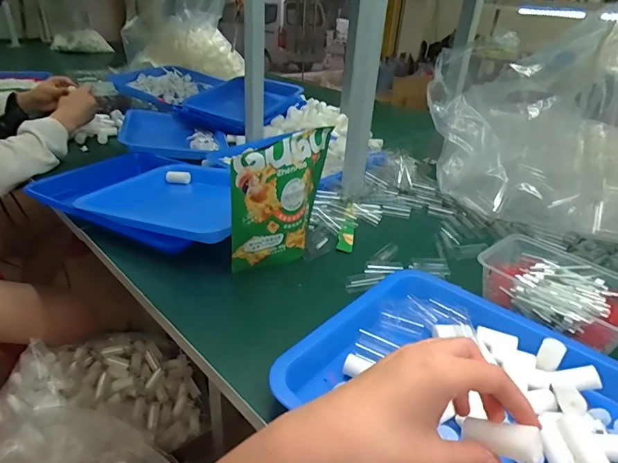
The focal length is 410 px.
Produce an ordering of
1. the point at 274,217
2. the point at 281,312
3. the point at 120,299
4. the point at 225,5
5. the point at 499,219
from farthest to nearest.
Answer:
the point at 225,5 > the point at 120,299 > the point at 499,219 > the point at 281,312 > the point at 274,217

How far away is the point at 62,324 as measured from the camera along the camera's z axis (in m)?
0.94

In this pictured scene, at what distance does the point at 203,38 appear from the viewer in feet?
4.85

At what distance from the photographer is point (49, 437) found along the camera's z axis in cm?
74.1

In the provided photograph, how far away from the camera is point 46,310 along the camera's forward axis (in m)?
0.91

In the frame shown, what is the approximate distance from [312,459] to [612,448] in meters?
0.27

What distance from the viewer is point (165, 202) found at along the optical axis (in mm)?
742

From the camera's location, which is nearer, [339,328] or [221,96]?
[339,328]

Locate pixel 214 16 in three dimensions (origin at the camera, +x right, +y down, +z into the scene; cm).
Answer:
(-33.7, -76.6, 146.7)

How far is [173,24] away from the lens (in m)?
1.52

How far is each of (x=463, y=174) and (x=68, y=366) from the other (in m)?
0.81

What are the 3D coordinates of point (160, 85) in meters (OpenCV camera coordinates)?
(-0.433, -0.424, 1.199)

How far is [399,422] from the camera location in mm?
204

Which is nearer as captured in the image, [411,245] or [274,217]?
[274,217]

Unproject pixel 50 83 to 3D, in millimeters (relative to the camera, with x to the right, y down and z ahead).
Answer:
(-598, -342, 952)

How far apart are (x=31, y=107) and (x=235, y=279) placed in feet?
2.40

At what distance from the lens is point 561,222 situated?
62.4 cm

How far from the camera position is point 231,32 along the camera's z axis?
148.7 centimetres

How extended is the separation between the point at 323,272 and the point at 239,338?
148 mm

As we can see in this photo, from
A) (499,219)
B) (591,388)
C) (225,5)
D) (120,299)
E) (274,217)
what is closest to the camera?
(591,388)

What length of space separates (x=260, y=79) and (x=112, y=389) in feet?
2.31

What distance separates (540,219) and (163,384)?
0.78m

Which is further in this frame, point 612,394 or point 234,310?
point 234,310
